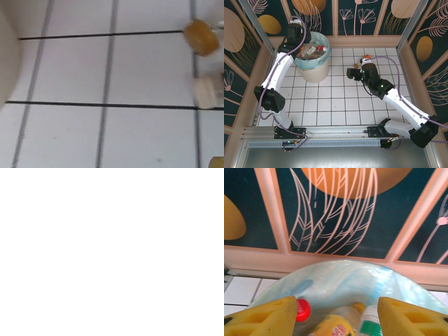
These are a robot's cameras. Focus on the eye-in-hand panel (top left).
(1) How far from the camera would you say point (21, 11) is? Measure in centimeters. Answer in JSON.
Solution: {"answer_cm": 48.2}
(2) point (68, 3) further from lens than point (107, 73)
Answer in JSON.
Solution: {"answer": true}
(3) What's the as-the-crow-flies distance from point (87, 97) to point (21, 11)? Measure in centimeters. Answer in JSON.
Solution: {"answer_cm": 19.1}
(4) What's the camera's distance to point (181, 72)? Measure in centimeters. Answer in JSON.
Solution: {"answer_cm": 38.9}
